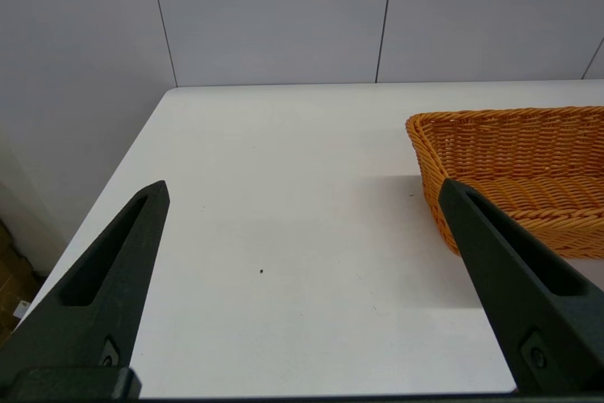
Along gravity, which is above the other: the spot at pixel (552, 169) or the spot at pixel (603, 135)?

The spot at pixel (603, 135)

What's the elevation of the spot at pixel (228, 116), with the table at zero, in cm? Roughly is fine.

0 cm

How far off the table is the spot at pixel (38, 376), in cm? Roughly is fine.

23 cm

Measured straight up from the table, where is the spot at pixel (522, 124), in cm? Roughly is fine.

8 cm

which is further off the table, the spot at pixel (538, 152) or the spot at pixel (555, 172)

The spot at pixel (538, 152)

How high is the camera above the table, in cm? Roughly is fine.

29 cm

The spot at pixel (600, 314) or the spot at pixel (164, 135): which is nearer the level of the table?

The spot at pixel (164, 135)

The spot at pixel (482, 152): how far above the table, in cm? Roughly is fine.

5 cm

